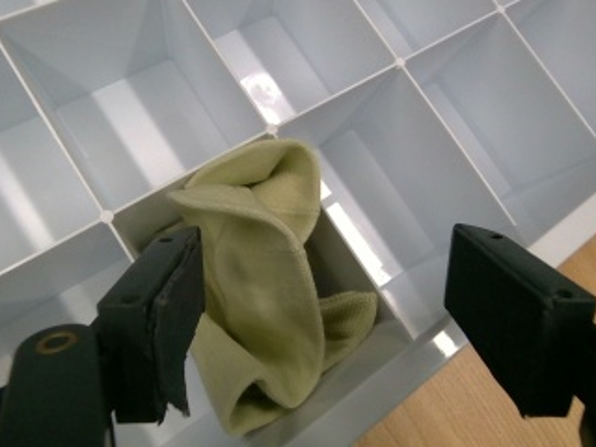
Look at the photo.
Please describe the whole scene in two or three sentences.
A pale grey organizer divided into square compartments sits on a wooden surface. One compartment holds a crumpled yellowish-green knitted item that looks like a sock, and the other compartments in view look empty. Two black gripper fingers reach in from the sides of the view.
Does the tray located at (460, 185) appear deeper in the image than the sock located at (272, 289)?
yes
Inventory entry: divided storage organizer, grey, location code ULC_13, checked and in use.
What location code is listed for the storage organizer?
The location code listed for the organizer is ULC_13.
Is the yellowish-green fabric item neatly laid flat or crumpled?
Crumpled and loosely folded
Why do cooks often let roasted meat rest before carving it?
Resting lets the juices settle in the meat so that less runs out when it is cut.
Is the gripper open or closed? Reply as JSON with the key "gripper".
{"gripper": "open"}
